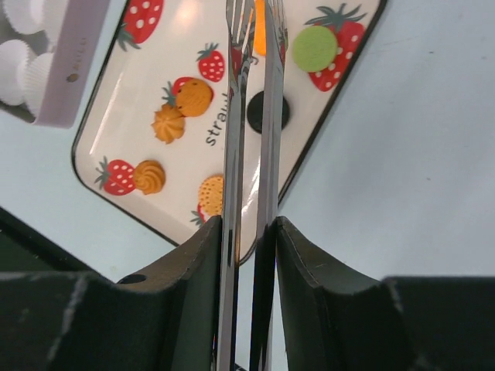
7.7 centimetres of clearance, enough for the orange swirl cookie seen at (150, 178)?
Yes.

